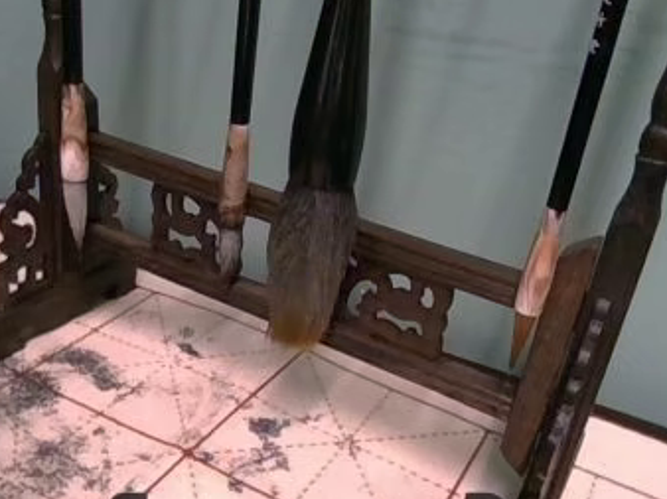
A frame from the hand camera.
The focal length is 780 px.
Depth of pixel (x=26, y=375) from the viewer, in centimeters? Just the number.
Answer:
35.5
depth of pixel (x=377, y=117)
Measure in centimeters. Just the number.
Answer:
40.7
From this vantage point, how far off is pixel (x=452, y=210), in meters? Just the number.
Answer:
0.407
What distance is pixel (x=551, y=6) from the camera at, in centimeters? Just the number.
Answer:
35.7
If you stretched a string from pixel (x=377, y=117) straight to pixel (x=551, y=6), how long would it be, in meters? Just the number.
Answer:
0.098
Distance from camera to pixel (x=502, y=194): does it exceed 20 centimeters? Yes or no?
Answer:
yes
